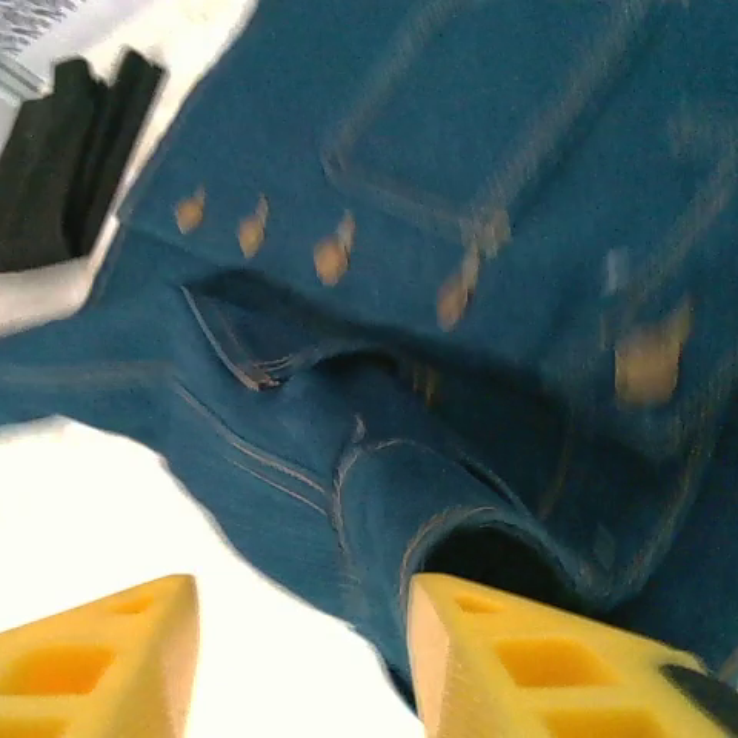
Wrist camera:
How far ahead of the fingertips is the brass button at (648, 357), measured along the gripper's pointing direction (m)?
0.101 metres.

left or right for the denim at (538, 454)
Right.

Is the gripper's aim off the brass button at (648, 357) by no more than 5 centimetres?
No.

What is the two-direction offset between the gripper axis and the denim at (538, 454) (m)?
Right 0.075 metres, then down 0.034 metres.

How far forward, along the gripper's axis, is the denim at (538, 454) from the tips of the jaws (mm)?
93 millimetres.

